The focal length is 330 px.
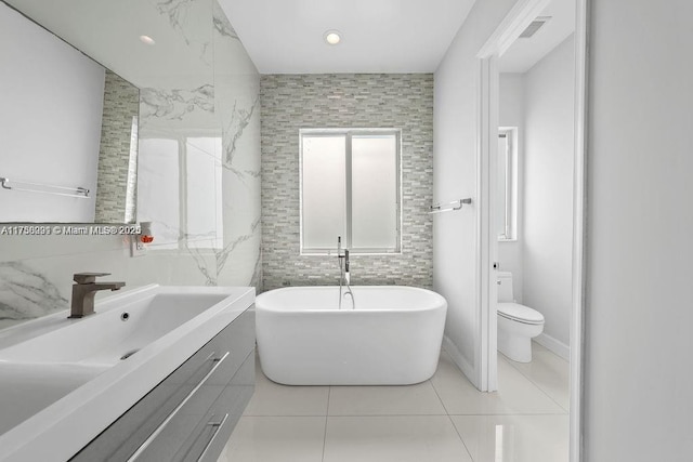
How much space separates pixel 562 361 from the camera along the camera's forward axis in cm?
288

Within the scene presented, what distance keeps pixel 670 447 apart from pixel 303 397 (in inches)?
75.8

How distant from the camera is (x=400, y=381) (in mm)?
2463

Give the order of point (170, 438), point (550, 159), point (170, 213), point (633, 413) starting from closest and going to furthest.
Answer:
1. point (170, 438)
2. point (633, 413)
3. point (170, 213)
4. point (550, 159)

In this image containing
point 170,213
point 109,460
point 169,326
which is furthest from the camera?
point 170,213

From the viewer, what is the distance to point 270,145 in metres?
3.36

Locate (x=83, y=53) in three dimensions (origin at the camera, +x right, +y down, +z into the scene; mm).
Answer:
(-913, -617, 1163)

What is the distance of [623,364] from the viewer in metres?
1.09

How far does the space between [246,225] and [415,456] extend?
6.90ft

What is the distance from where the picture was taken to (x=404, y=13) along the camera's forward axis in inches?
96.7

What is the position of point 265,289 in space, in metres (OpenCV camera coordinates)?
(-0.82, 0.59, 3.39)

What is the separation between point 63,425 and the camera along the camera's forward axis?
50 centimetres

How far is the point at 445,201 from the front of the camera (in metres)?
3.02

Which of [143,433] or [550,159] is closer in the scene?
[143,433]

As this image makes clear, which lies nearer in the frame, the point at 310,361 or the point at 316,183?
the point at 310,361

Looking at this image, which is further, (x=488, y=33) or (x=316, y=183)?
(x=316, y=183)

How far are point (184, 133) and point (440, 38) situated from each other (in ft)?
7.14

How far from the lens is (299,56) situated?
3016 mm

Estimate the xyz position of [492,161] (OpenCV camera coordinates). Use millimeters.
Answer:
(1006, -479, 2311)

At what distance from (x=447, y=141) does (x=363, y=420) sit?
7.52 feet

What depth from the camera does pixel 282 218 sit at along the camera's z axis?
133 inches

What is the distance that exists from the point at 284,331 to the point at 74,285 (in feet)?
5.00

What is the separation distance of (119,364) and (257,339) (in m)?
1.90
